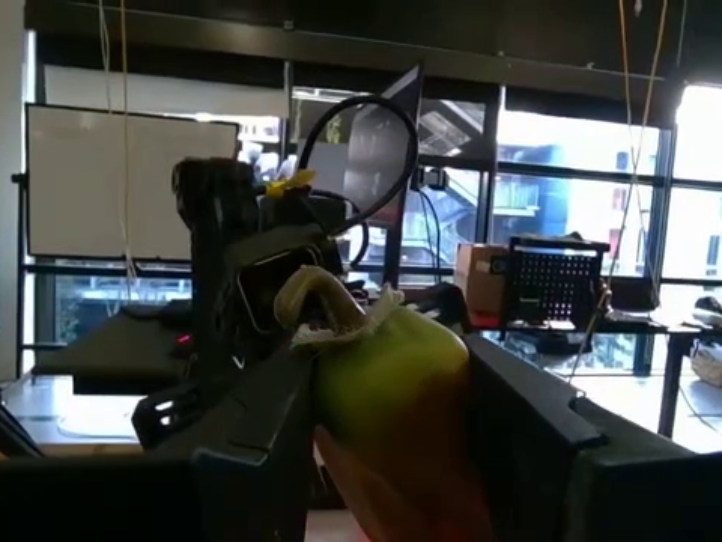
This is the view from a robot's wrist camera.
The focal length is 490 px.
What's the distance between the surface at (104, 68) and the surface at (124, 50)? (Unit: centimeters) 18.7
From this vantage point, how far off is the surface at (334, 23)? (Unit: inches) 124.1
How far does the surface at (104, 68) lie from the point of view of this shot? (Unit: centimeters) 303.7
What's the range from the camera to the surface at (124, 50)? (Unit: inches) 117.1
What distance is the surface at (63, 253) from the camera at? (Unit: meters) 2.788
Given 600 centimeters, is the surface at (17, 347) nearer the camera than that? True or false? True
